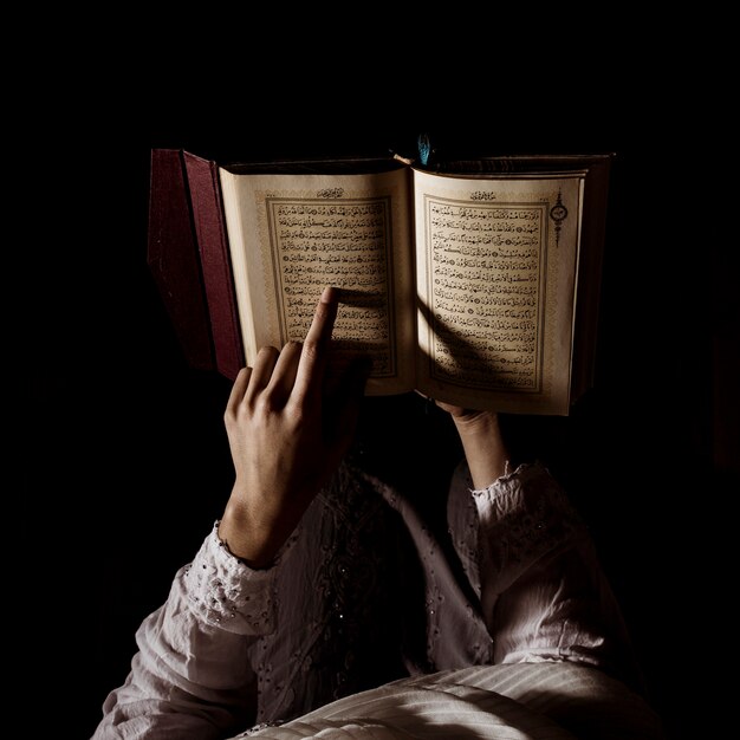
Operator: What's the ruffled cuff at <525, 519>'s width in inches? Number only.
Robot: 3.6
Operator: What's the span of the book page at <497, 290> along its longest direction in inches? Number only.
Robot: 6.3
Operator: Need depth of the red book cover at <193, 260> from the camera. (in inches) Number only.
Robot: 36.2
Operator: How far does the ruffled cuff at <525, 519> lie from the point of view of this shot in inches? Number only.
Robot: 36.6
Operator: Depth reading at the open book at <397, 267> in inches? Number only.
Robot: 34.1
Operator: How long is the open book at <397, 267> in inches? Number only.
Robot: 12.2
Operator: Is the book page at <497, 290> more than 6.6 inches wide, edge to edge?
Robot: no
